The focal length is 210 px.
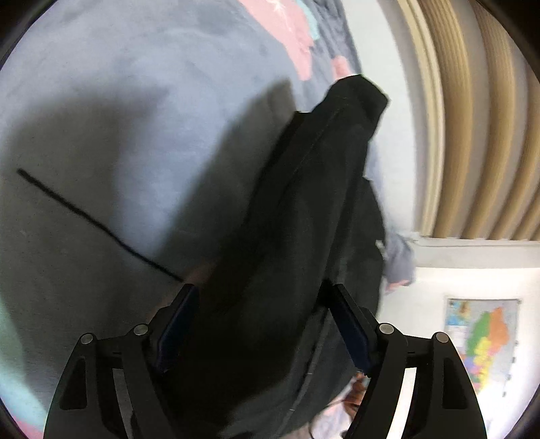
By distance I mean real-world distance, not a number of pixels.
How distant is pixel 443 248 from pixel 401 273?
1.006 ft

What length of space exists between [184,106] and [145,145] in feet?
0.100

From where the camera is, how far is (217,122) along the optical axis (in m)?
0.107

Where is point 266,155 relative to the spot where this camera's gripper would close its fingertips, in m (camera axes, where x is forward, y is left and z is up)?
(0.024, -0.001, 0.092)

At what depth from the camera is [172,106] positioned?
0.268 feet

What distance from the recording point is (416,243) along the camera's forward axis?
91.3 centimetres

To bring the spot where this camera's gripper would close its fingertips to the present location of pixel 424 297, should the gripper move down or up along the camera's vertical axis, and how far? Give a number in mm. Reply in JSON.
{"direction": "down", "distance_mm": 342}

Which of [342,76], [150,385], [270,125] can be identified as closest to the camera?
[150,385]

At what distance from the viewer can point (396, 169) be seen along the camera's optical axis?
67.5cm

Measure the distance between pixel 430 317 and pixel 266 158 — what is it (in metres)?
1.222

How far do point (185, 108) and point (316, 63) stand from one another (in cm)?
26.0

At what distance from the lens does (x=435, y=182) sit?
602 millimetres

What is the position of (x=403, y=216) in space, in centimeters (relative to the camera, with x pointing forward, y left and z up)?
(86.5, -67.9, 6.1)

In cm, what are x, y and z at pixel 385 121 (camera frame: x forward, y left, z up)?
(53.8, -39.5, 35.8)

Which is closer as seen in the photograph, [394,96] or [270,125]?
[270,125]

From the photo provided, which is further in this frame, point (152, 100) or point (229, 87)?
point (229, 87)

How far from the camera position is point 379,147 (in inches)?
25.02

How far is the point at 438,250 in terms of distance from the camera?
81.8 centimetres

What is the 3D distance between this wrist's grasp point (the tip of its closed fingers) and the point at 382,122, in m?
0.690

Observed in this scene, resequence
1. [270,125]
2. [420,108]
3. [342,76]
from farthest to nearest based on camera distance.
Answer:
1. [420,108]
2. [342,76]
3. [270,125]

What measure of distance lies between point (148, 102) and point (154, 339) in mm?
100

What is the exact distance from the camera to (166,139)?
8.3 centimetres

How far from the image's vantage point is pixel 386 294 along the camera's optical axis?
3.256ft

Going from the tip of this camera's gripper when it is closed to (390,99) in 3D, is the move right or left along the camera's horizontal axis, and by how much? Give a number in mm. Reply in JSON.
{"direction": "right", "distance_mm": 388}

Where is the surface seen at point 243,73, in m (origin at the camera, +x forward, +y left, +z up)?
(0.118, 0.016, 0.111)

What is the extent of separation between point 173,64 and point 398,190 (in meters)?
0.923

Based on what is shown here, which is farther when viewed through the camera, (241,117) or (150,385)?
(241,117)
